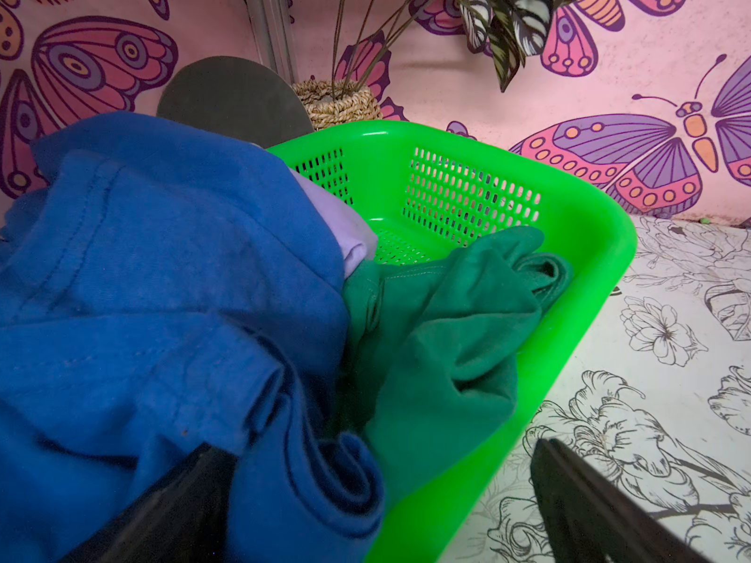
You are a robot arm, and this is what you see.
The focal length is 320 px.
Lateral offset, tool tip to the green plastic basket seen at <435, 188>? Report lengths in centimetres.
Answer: Right 5.0 centimetres.
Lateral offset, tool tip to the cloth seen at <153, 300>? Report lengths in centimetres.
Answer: Left 7.7 centimetres.
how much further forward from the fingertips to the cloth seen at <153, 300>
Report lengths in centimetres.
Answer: 2.8 centimetres.
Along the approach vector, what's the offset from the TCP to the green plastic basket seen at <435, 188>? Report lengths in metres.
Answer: 0.260 metres.
